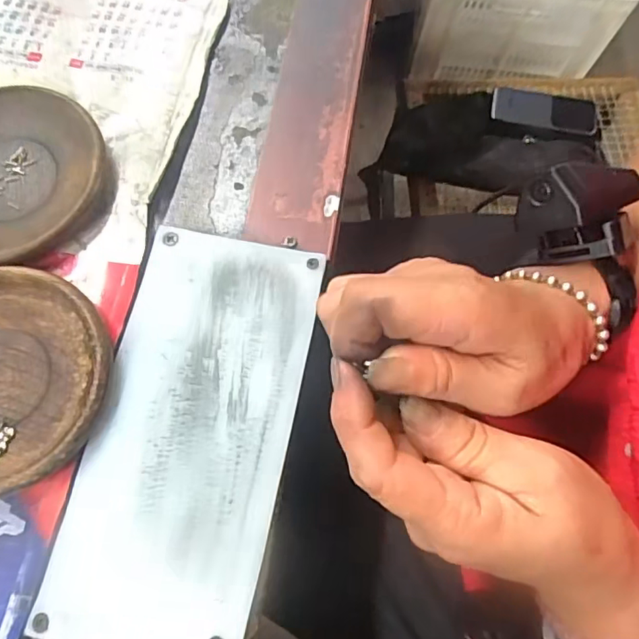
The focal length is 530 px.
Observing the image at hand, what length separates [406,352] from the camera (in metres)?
0.203

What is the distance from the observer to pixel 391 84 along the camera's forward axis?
1.159 meters

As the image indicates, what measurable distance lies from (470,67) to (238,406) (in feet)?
3.438

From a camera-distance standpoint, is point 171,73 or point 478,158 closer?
point 171,73

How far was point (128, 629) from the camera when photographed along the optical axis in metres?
0.222

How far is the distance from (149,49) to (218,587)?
313 mm

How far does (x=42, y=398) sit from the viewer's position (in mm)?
251

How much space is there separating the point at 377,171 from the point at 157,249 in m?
0.500

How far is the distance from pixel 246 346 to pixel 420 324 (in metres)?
0.099

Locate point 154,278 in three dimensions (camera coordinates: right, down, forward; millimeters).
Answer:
(-88, -22, 274)

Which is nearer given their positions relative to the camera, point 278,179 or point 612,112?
point 278,179

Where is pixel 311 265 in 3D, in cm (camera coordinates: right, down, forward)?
(-0.5, -2.9, 27.8)

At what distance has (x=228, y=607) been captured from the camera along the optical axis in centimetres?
22.7

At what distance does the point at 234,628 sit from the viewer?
22.5 cm

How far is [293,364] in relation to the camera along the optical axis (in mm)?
262

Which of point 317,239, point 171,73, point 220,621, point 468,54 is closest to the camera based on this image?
point 220,621

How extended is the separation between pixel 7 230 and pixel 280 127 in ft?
0.552

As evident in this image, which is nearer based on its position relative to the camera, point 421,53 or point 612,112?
point 612,112

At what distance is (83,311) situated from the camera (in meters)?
0.253

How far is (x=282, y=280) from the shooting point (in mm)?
274

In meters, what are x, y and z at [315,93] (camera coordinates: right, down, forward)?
(-0.003, -0.138, 0.321)

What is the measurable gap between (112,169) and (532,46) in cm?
99.5

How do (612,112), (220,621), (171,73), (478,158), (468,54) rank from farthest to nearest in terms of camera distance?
(468,54) > (612,112) > (478,158) > (171,73) > (220,621)
